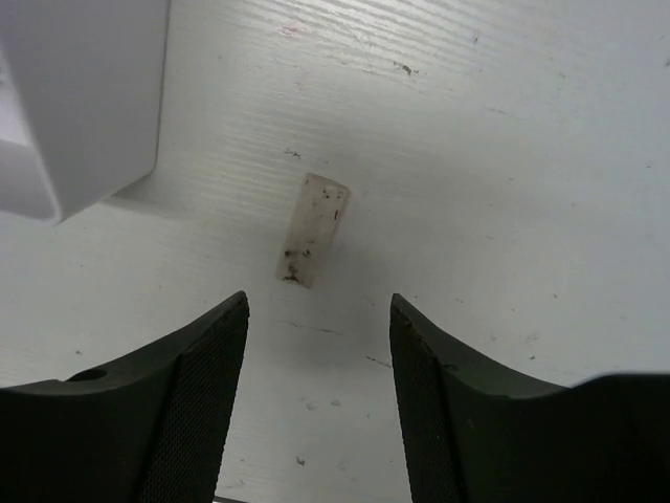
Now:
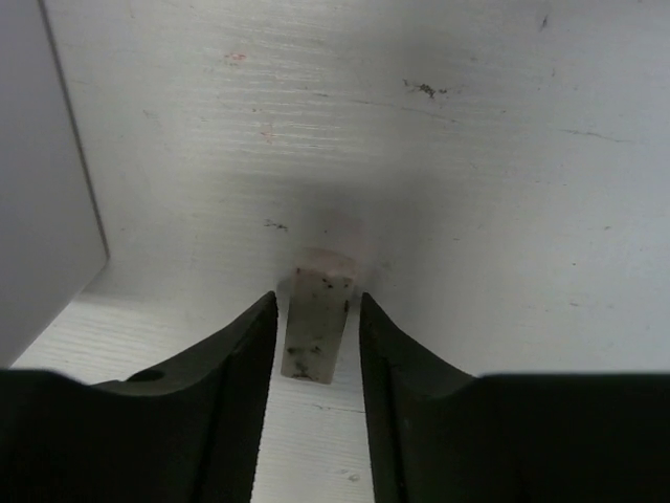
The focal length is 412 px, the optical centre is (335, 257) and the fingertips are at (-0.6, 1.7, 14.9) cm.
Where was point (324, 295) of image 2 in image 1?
[321, 204]
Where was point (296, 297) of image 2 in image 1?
[301, 204]
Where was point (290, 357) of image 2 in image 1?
[285, 260]
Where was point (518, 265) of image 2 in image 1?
[455, 202]
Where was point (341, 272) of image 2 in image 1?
[337, 188]
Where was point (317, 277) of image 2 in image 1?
[319, 188]
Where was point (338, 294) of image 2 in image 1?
[332, 204]
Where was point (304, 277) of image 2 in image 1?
[310, 187]
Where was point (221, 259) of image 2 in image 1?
[244, 177]
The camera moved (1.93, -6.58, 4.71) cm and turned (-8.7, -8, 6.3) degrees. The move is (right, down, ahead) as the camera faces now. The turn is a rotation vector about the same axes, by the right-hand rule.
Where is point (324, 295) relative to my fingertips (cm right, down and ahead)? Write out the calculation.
Same point in image 1: (321, 204)
Lens distortion: small
Without the rotation = (321, 204) rotated by (8.7, 8, -6.3) degrees = (370, 137)
Shift in y = 137 - 295 = -158 px
Pixels from centre = 137 - 257 = -120 px
Depth = (focal length * move down - pixels from centre * move ahead) / shift = (412 * (-6.58) - (-120) * 4.71) / (-158) = (-2710.96 - (-565.2)) / (-158) = -2145.76 / (-158) = 13.6 cm
Right of the camera = (x - centre x) * depth / focal length = (324 - 335) * 13.6 / 412 = -0.4 cm
Down from the camera = (y - centre y) * depth / focal length = (295 - 257) * 13.6 / 412 = 1.3 cm
Offset = (right, down, depth) - fingertips = (-0.4, 1.3, 13.6) - (-0.6, 1.7, 14.9) = (0.2, -0.4, -1.3) cm
Between the fingers? maybe
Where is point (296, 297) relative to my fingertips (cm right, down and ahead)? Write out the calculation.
Same point in image 1: (301, 204)
Lens distortion: small
Without the rotation = (301, 204) rotated by (8.7, 8, -6.3) degrees = (349, 140)
Shift in y = 140 - 297 = -157 px
Pixels from centre = 140 - 257 = -117 px
Depth = (focal length * move down - pixels from centre * move ahead) / shift = (412 * (-6.58) - (-117) * 4.71) / (-157) = (-2710.96 - (-551.07)) / (-157) = -2159.89 / (-157) = 13.8 cm
Right of the camera = (x - centre x) * depth / focal length = (296 - 335) * 13.8 / 412 = -1.3 cm
Down from the camera = (y - centre y) * depth / focal length = (297 - 257) * 13.8 / 412 = 1.3 cm
Offset = (right, down, depth) - fingertips = (-1.3, 1.3, 13.8) - (-0.6, 1.7, 14.9) = (-0.7, -0.4, -1.1) cm
Between the fingers? maybe
